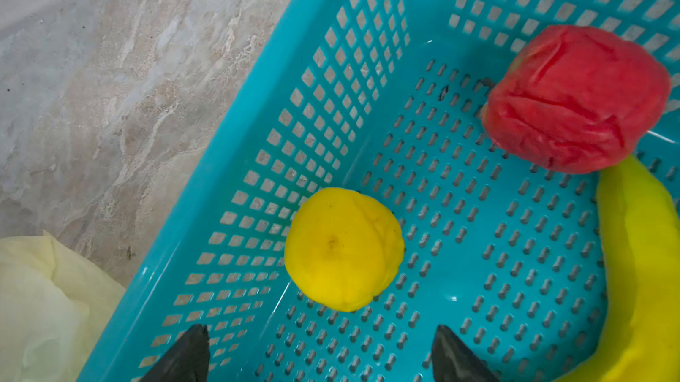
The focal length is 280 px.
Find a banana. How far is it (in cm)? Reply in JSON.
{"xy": [629, 379], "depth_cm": 13.6}
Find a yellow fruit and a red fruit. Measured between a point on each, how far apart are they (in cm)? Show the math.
Yellow fruit: pixel (345, 238), depth ≈ 14.7 cm
Red fruit: pixel (578, 98), depth ≈ 12.9 cm
Offset across the image ≈ 12.3 cm
Depth offset = 14.7 − 12.9 = 1.8 cm
Distance = √(offset across the image² + depth offset²) = √(12.3² + 1.8²) = 12.4 cm
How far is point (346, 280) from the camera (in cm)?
14.6
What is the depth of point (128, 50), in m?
0.29
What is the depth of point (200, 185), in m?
0.12
